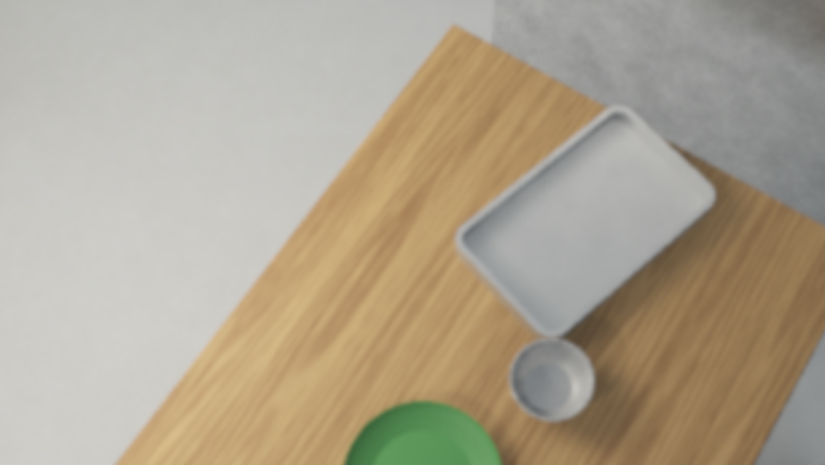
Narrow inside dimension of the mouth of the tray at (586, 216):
168 millimetres
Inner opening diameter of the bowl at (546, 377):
93 millimetres
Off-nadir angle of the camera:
24 degrees
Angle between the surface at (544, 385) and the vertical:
90 degrees
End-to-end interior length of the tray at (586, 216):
281 millimetres
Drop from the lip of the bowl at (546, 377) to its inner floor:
38 millimetres
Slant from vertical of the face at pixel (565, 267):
90 degrees
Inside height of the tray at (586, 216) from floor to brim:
24 millimetres
